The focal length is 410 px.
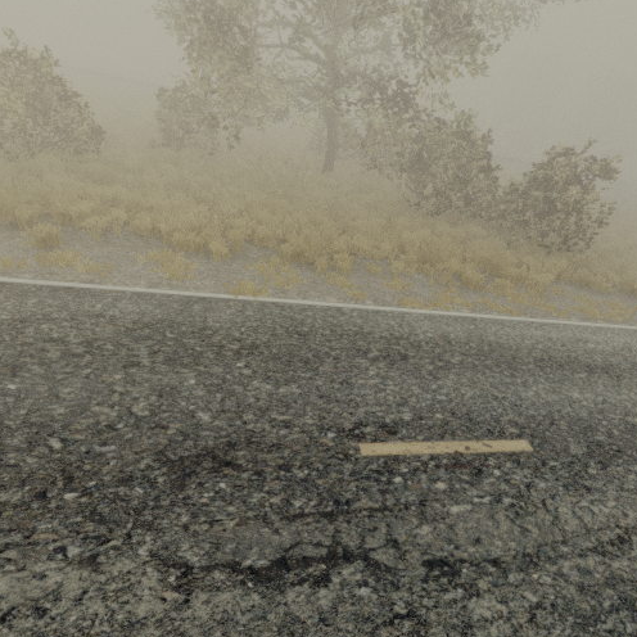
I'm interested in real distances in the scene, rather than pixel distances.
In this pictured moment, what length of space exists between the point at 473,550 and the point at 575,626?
3.00 feet

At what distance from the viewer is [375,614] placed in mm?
3071

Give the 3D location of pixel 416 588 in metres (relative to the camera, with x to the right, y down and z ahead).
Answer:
(0.81, 2.20, 3.27)

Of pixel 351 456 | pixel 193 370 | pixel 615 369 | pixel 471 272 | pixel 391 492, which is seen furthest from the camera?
pixel 471 272

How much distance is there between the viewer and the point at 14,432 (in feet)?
13.3

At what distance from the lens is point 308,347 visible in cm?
614

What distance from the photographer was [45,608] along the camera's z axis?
2861 mm

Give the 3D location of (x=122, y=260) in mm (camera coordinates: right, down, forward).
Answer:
(-3737, -1114, 8219)

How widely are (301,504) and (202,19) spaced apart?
44.6 feet

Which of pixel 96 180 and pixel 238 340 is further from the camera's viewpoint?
pixel 96 180

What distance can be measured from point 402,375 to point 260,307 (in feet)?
8.92

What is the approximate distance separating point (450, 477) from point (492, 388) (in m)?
2.08

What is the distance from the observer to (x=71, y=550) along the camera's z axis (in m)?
3.20

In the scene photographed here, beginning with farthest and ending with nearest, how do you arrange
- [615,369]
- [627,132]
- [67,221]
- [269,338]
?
[627,132] → [67,221] → [615,369] → [269,338]

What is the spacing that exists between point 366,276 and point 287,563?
7.04m

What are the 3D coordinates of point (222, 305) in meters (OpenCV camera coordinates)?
(-1.56, -0.22, 6.95)

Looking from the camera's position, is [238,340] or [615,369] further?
[615,369]

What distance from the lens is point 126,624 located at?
283 cm

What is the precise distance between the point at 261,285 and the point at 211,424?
164 inches

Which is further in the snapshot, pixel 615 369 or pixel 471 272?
pixel 471 272

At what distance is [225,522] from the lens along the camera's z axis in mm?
3544

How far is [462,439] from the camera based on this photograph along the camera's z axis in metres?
4.83
